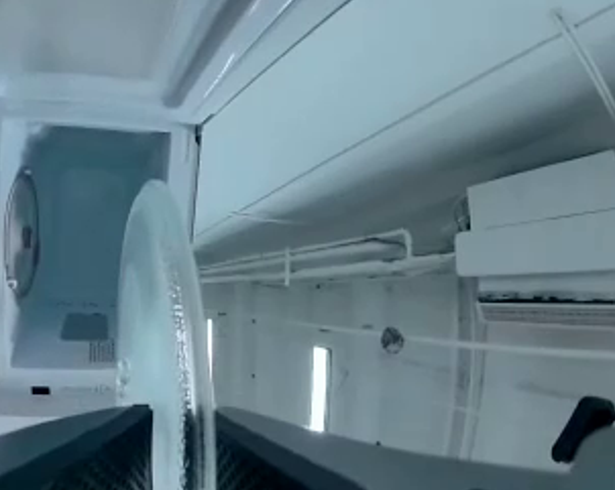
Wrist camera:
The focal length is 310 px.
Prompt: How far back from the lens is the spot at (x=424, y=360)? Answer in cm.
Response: 284.7

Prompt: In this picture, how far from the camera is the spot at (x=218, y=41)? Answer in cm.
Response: 15.3

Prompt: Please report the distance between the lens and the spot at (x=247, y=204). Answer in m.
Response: 2.521

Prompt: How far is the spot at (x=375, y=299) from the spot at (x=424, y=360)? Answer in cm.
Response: 80.8

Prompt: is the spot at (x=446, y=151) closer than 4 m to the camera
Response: yes

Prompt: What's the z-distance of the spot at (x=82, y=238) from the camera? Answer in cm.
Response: 44.3

